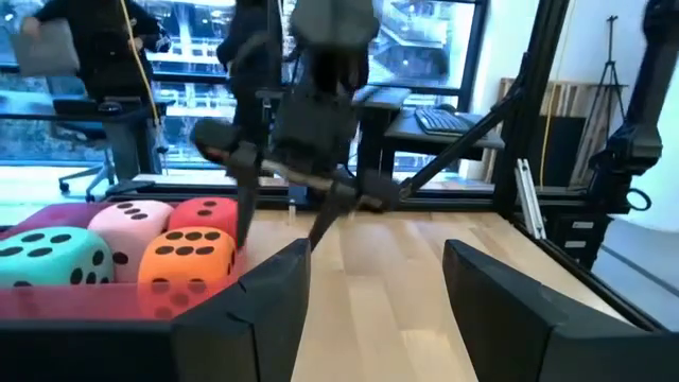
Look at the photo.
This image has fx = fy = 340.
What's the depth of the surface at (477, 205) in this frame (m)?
About 0.703 m.

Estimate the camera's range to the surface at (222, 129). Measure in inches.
About 11.4 in.

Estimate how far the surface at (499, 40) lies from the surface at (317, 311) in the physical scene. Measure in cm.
About 328.7 cm.

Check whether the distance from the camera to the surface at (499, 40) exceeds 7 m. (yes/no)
No.

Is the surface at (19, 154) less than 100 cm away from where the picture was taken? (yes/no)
No.

